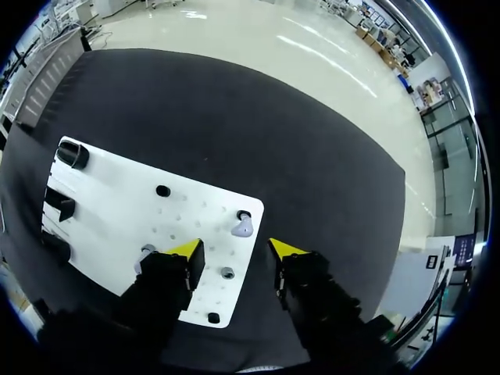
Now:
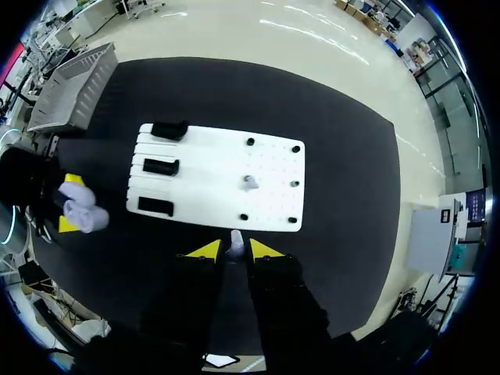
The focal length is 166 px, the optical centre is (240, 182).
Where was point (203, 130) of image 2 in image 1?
[113, 160]
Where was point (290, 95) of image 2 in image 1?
[263, 116]
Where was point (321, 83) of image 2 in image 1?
[321, 105]
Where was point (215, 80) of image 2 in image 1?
[155, 83]
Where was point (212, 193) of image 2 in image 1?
[107, 254]
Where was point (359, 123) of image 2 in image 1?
[365, 172]
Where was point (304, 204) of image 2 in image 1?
[241, 298]
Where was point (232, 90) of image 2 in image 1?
[171, 98]
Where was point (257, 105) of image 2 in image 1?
[199, 127]
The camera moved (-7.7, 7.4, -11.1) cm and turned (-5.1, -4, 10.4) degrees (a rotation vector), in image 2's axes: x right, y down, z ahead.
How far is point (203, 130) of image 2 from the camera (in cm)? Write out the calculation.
Same point in image 1: (113, 160)
Lens distortion: too large to triangulate
Estimated depth ≈ 26.1 cm
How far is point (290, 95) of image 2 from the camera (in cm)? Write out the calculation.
Same point in image 1: (263, 116)
Lens distortion: too large to triangulate
Estimated depth ≈ 29.8 cm
